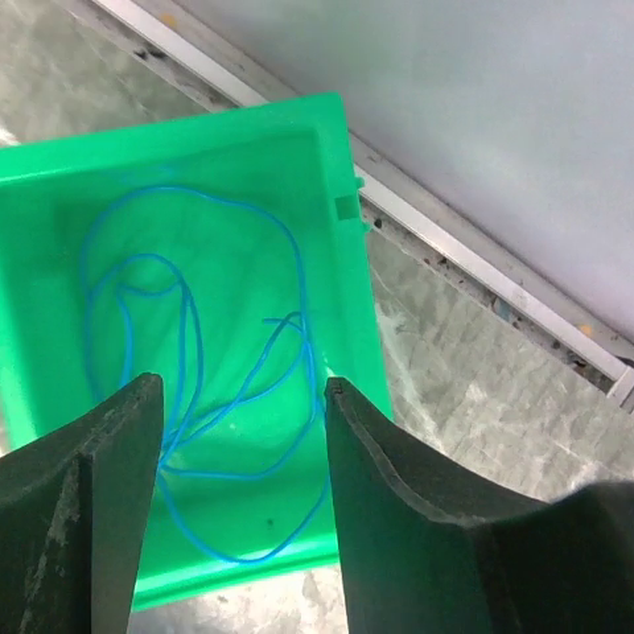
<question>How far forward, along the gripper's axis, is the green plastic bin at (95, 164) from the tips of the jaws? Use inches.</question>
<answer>2.4 inches</answer>
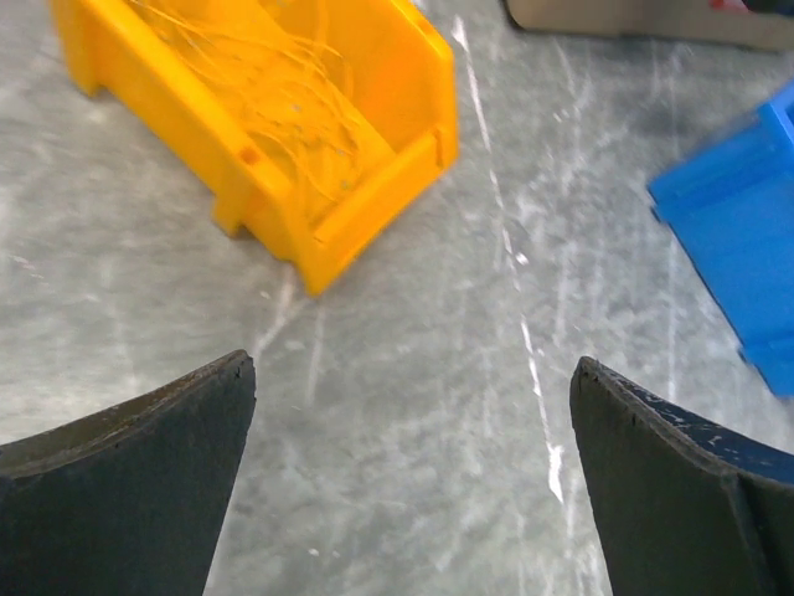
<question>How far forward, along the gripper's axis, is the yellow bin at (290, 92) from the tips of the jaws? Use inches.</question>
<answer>7.7 inches</answer>
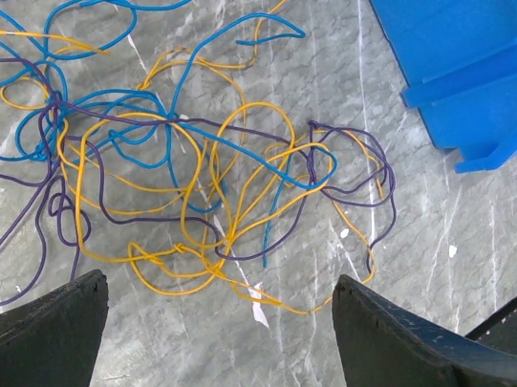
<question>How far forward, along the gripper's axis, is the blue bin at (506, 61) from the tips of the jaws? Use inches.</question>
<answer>5.8 inches</answer>
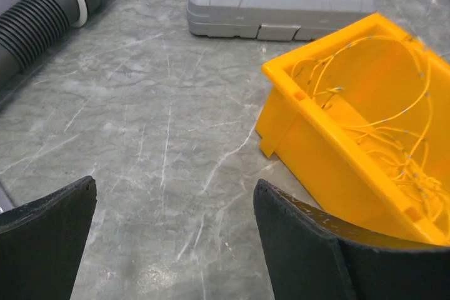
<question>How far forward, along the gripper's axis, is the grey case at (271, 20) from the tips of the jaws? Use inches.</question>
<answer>8.1 inches</answer>
